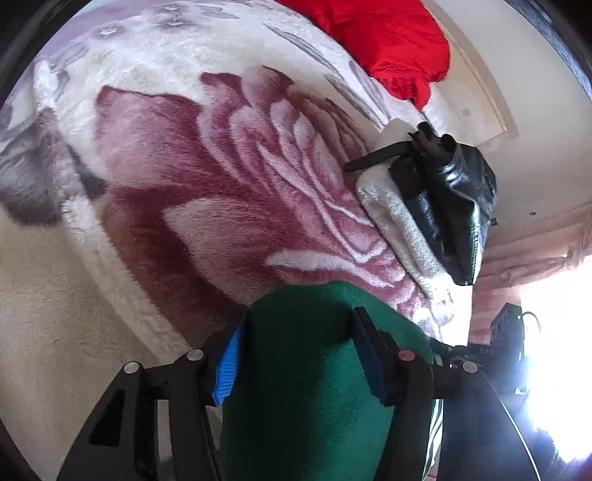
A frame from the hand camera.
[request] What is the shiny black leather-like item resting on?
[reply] A fluffy white cloth
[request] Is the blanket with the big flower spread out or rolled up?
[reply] Spread out
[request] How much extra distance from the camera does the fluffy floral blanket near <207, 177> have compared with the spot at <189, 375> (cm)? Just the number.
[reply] 11.2
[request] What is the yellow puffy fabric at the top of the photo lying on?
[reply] The puffy fabric at the top is red, not yellow, and it lies on the flowered blanket.
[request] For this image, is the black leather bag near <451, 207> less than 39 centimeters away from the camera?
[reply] yes
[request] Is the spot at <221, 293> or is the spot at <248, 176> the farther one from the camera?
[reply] spot at <248, 176>
